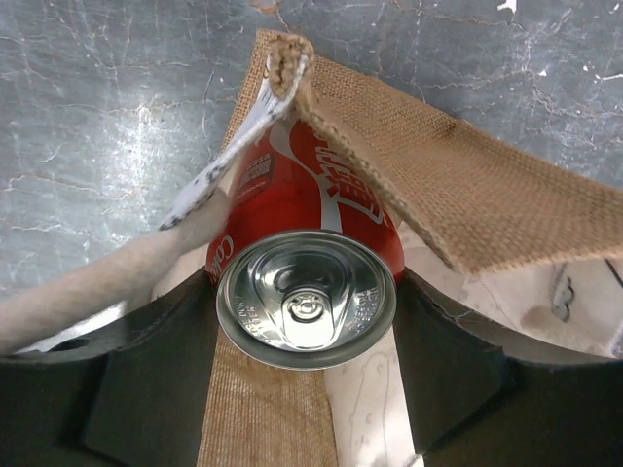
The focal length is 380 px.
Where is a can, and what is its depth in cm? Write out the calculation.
Location: (306, 260)
Edges: (228, 220), (395, 285)
Apparent size = √((395 − 228)² + (285 − 220)²) = 179 px
Actual size ≈ 5.3 cm
Distance from the camera = focal length × actual size ÷ apparent size = 380 × 5.3 ÷ 179 = 11.3 cm
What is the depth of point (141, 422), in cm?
7.5
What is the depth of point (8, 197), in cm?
23.3
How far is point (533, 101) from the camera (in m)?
0.235
